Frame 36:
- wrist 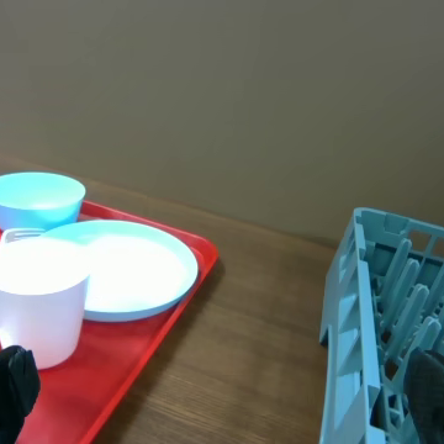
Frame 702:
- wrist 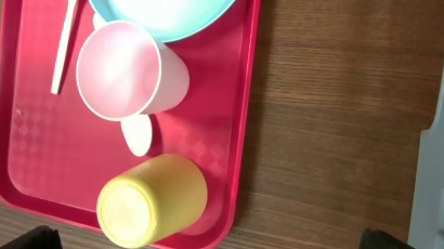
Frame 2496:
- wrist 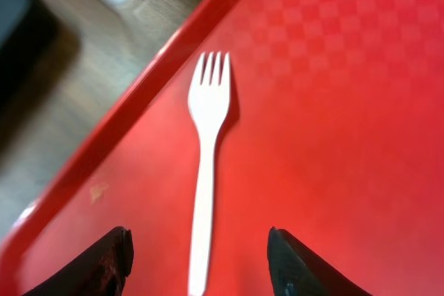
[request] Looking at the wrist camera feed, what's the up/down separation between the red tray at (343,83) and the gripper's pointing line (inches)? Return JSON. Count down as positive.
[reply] {"down_in": -0.9}
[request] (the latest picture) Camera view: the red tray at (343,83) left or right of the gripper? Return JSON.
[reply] {"answer": "right"}
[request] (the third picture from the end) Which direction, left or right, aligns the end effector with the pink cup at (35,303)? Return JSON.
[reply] {"answer": "left"}
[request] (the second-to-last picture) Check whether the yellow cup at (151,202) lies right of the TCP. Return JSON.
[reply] {"answer": false}
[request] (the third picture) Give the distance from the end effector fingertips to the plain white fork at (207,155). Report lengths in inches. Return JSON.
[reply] {"answer_in": 4.1}
